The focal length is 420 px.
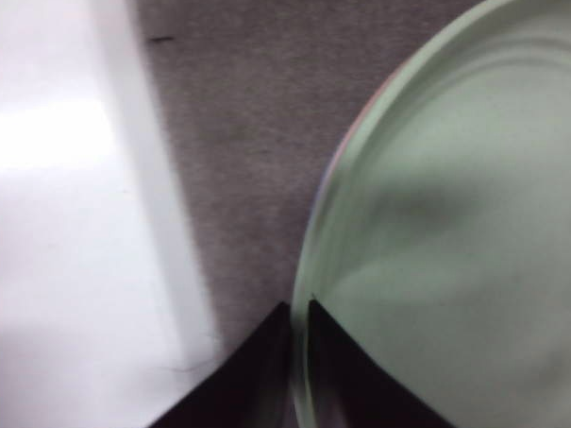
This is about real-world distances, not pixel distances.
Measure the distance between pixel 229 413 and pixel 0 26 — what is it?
0.167 meters

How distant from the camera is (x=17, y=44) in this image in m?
0.162

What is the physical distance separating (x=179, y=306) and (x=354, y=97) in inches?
4.45

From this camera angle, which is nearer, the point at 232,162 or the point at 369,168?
the point at 369,168

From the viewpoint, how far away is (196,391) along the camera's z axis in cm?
7.7

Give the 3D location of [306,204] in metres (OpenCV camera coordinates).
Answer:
(0.009, -0.004, 0.179)

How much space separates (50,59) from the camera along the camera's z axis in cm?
16.4

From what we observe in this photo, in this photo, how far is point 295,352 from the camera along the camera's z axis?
0.369 ft

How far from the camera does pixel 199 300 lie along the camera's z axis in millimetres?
178

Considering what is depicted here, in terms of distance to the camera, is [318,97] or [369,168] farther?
[318,97]

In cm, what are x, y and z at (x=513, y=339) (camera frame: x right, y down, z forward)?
(10.0, 5.5, 18.5)

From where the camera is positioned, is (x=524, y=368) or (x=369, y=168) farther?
(x=524, y=368)

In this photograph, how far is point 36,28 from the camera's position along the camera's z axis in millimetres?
162

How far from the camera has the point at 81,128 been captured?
16.7cm

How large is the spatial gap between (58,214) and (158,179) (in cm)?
4.0

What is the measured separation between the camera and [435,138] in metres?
0.156

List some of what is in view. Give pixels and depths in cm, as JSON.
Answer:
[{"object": "green plate", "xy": [459, 225], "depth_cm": 16.9}]

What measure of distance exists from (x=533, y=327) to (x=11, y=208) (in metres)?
0.223
